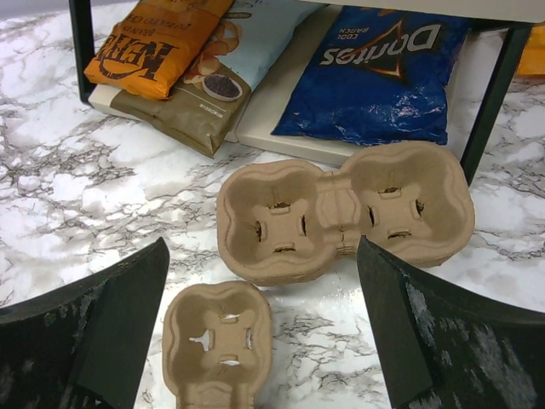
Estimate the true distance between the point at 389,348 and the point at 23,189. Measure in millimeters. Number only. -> 532
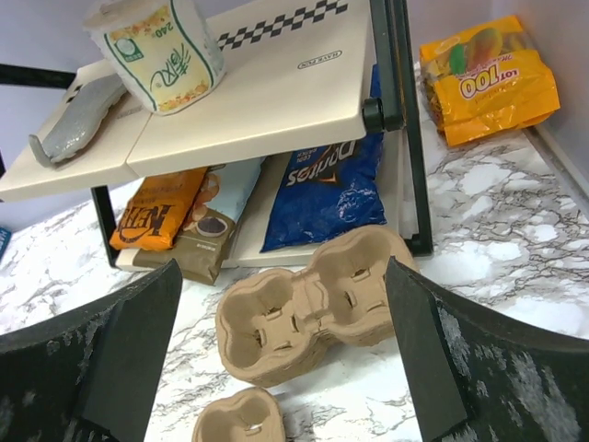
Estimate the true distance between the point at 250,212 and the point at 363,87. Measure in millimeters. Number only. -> 301
